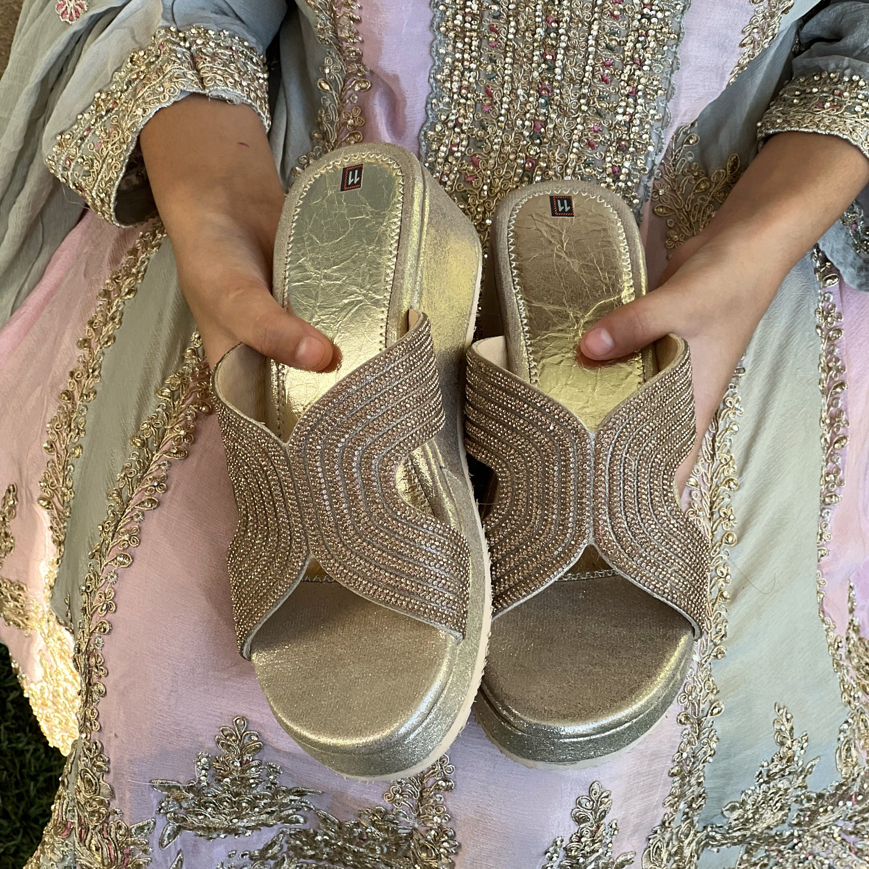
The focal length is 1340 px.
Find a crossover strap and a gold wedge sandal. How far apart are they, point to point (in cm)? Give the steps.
Crossover strap: at (348, 494), depth ≈ 43.0 cm
Gold wedge sandal: at (361, 474), depth ≈ 43.3 cm
Gap in the image plane ≈ 0.8 cm
Depth gap = 43.3 - 43.0 = 0.3 cm
Total distance = √(gap in the image plane² + depth gap²) = √(0.8² + 0.3²) = 0.9 cm
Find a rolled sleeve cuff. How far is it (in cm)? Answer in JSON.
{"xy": [137, 101], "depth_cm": 52.7}
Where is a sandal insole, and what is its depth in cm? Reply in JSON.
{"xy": [577, 609], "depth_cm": 44.6}
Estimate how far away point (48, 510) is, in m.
0.551
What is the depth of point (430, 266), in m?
0.483
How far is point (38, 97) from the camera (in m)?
0.576
